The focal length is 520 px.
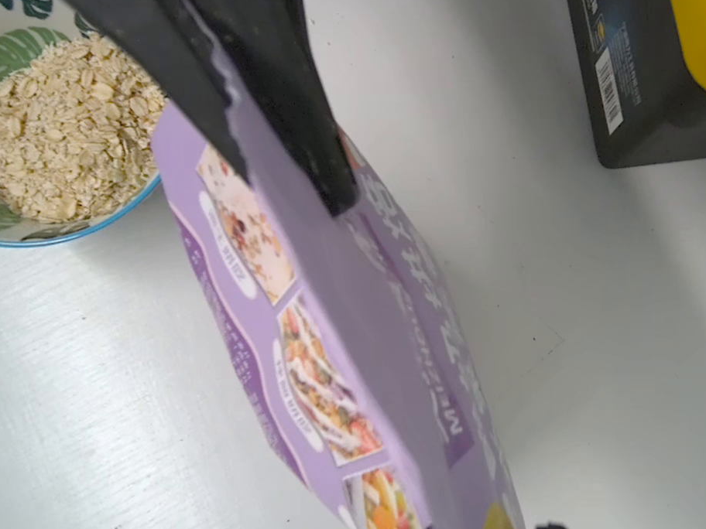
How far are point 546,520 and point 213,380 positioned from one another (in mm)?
191

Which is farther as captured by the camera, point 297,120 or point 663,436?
point 663,436

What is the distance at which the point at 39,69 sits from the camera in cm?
30.7

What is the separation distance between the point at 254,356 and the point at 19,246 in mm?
143

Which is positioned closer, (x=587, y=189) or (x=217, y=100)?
(x=217, y=100)

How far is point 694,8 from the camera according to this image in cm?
16.2

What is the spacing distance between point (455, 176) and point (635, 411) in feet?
0.55

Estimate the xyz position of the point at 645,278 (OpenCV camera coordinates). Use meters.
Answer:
(0.177, 0.008, 0.285)

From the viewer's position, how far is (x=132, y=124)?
0.29 m

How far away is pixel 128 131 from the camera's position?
0.954ft

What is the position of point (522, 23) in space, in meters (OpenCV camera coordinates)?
(0.108, -0.145, 0.317)

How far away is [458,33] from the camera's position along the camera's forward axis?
319mm

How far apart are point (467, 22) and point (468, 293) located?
6.33 inches

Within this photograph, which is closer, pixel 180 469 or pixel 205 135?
pixel 205 135

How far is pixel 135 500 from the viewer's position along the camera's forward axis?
293mm

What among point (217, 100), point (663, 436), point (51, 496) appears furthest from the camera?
point (51, 496)

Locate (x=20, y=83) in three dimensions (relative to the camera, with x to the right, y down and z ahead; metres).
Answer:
(-0.155, -0.083, 0.306)

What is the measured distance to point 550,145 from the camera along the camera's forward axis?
0.995ft

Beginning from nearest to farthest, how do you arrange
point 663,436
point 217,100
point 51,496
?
point 217,100, point 663,436, point 51,496

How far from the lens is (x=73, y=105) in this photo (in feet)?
0.94

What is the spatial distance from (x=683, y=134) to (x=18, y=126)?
325 millimetres

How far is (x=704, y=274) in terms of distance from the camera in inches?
11.12

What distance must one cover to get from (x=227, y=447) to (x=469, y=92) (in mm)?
228
